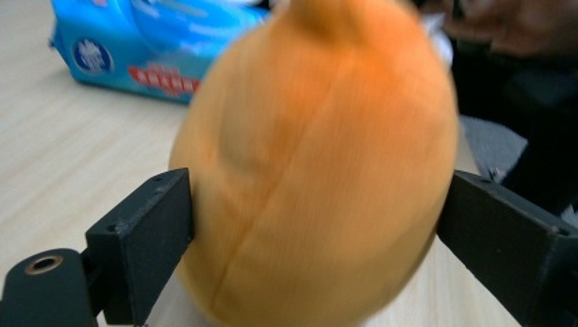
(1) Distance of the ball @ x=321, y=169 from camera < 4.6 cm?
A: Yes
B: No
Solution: B
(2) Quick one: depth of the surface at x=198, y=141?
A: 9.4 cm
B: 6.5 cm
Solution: A
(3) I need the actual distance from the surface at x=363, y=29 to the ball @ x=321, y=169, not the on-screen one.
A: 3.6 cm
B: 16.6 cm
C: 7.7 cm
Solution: A
